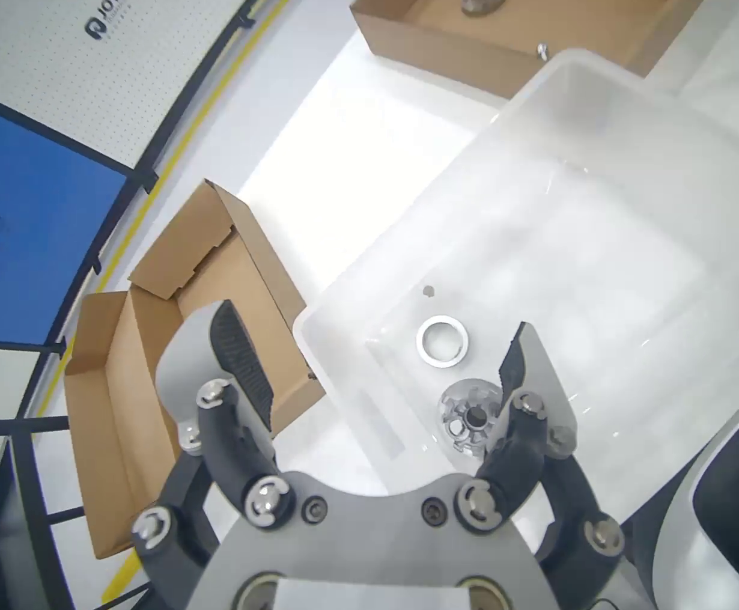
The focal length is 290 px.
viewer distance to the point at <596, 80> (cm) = 18
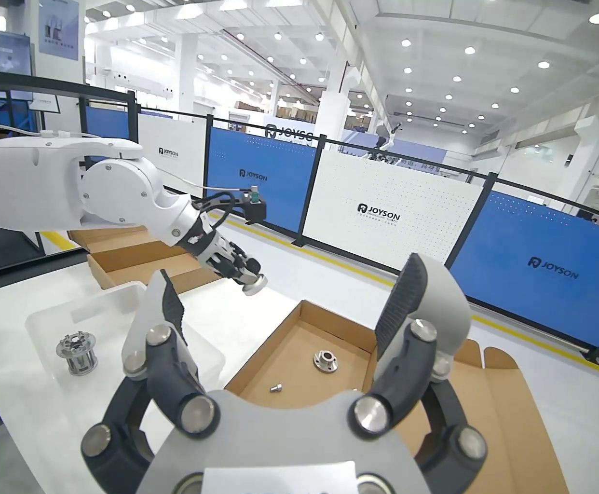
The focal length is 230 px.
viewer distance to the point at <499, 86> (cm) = 352
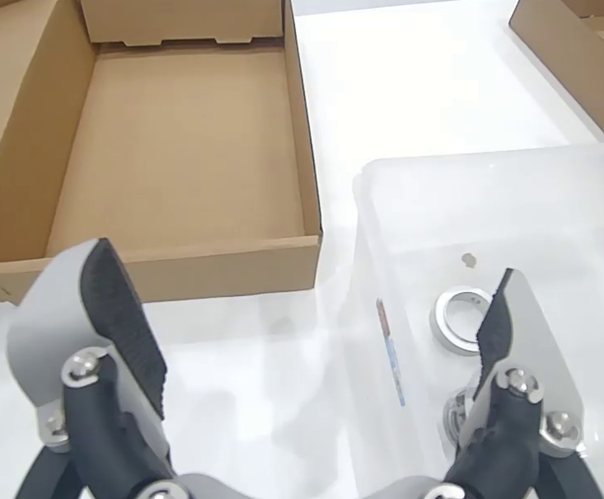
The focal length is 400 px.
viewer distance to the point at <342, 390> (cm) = 25
